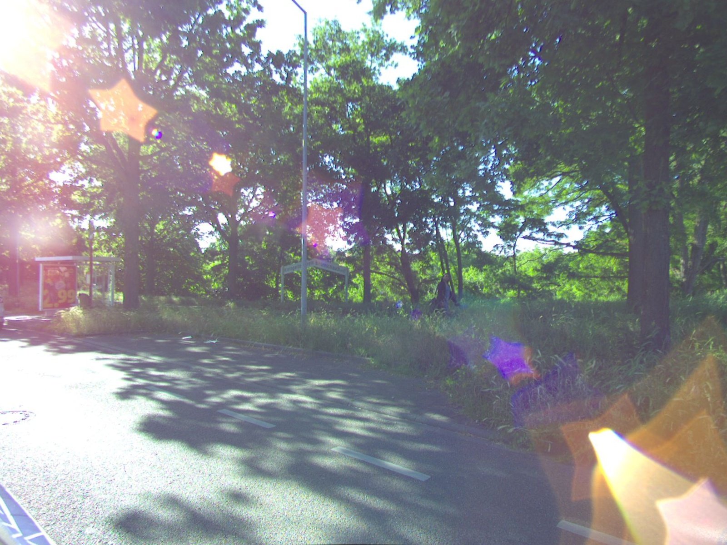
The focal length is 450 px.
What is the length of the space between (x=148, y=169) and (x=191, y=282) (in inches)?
803

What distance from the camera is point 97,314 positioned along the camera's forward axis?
1291 centimetres

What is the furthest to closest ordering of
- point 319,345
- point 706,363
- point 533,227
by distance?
1. point 533,227
2. point 319,345
3. point 706,363

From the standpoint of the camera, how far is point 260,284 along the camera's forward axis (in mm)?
26724

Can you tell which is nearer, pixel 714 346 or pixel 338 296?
pixel 714 346

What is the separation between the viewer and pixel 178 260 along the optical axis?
1339 inches

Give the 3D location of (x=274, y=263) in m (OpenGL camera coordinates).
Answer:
(-5.51, 0.56, -27.80)

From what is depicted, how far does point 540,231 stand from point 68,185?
25.3m

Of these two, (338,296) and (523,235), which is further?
(338,296)

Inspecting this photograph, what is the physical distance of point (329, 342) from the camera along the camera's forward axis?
9019 mm

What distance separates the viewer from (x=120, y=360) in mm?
8984

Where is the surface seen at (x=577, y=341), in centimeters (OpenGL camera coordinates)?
(260, -81, -557)

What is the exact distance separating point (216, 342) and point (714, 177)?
33.6 ft

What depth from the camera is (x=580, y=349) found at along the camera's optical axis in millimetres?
5538

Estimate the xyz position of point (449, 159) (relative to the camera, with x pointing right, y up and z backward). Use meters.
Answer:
(1.01, 1.29, -5.35)

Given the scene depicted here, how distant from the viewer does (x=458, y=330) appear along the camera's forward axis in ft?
23.7

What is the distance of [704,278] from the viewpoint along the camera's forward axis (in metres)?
25.8

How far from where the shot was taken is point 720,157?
23.5 ft

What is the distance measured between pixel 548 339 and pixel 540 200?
21.1 m

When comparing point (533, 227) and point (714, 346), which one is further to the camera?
point (533, 227)

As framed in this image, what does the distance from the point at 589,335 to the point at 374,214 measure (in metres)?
9.16

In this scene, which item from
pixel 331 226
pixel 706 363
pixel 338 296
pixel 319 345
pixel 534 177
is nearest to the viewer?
pixel 706 363

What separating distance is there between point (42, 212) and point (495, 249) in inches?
910
